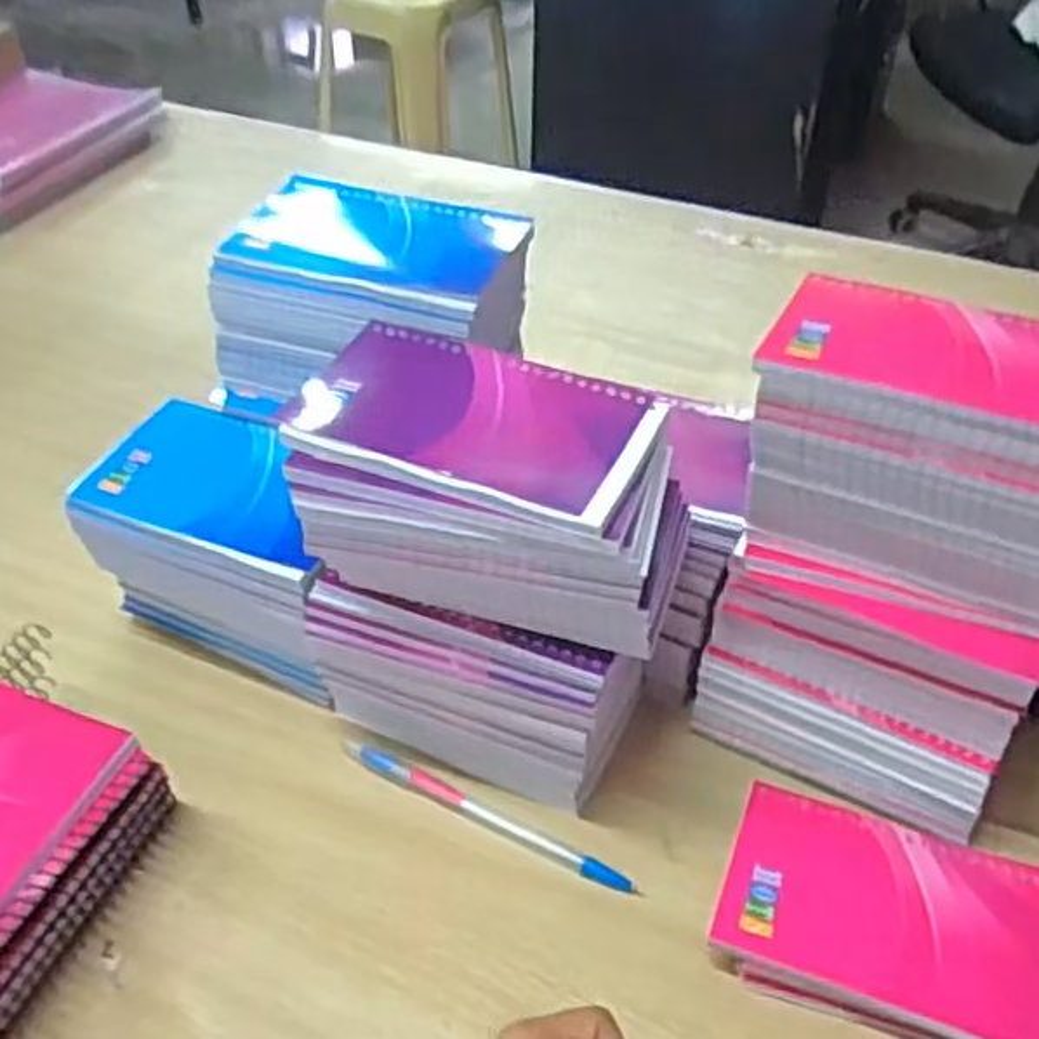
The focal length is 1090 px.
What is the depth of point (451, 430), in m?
0.414
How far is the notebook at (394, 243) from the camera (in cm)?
51.6
